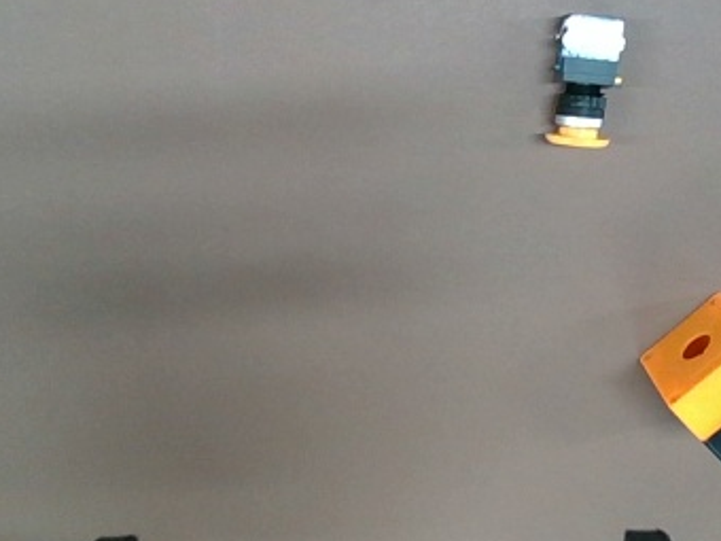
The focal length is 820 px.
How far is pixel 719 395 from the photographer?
473mm

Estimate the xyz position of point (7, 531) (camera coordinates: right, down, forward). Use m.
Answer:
(-0.256, 0.190, 0.627)

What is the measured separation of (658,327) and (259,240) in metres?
0.273

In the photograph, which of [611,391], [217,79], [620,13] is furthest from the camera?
[611,391]

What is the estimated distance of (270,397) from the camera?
0.579m

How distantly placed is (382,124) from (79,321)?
24.5 cm

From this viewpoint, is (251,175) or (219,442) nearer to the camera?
(251,175)

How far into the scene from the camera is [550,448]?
0.575m

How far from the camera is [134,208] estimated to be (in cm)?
54.4

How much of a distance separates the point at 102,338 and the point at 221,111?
0.178m

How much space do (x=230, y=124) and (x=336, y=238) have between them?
0.098m

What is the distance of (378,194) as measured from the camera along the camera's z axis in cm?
52.8

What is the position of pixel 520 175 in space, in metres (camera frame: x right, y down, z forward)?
(0.103, -0.061, 0.517)

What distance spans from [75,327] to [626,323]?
37.2 cm

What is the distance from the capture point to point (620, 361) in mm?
551

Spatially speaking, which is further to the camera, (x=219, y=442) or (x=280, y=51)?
(x=219, y=442)

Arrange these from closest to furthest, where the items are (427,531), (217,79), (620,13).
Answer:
(620,13)
(217,79)
(427,531)

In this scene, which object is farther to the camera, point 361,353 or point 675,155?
point 361,353

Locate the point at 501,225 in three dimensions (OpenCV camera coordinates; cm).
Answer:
(9.2, -2.9, 52.8)

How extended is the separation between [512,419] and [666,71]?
0.837 ft

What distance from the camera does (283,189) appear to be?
0.532 metres

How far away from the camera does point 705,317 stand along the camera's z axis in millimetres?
521

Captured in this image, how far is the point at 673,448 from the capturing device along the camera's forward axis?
1.864ft
